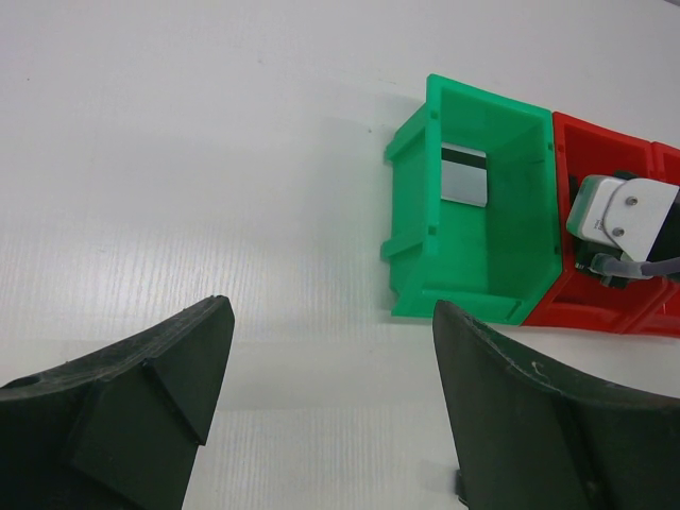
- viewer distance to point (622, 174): 29.2 centimeters
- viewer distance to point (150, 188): 29.9 centimeters
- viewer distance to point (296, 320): 31.7 centimeters
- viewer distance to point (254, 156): 33.0 centimeters
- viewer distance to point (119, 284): 28.1 centimeters
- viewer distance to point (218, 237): 30.9 centimeters
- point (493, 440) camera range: 8.7 centimeters
